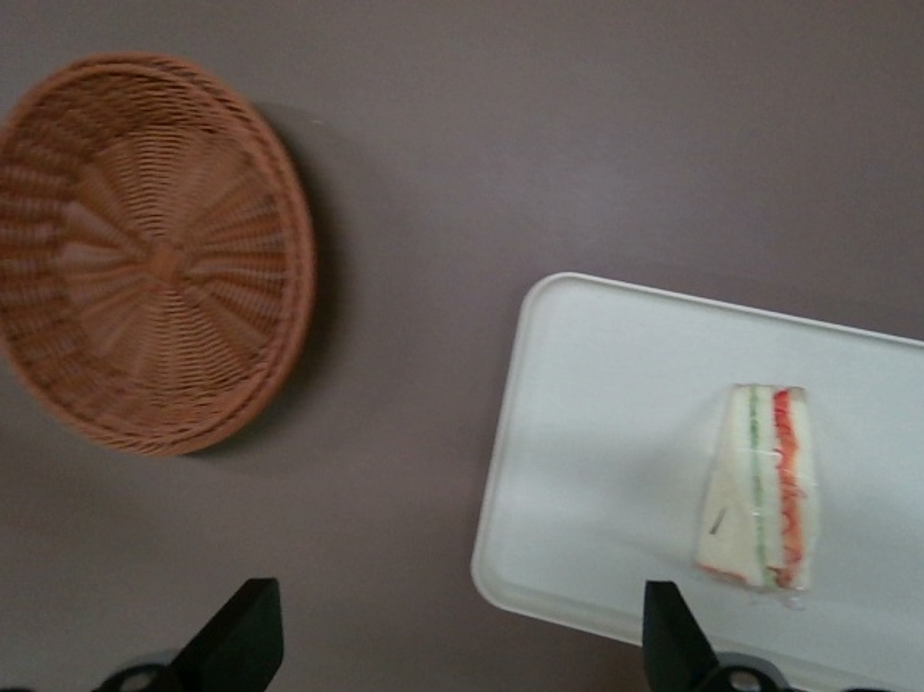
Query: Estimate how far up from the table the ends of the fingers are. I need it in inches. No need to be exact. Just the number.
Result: 12
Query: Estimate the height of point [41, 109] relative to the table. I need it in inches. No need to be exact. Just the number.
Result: 2
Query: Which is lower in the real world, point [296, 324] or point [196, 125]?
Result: point [196, 125]
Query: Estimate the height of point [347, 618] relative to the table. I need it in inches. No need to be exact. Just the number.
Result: 0
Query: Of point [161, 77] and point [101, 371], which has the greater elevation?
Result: point [161, 77]
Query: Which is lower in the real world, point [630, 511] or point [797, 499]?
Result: point [630, 511]
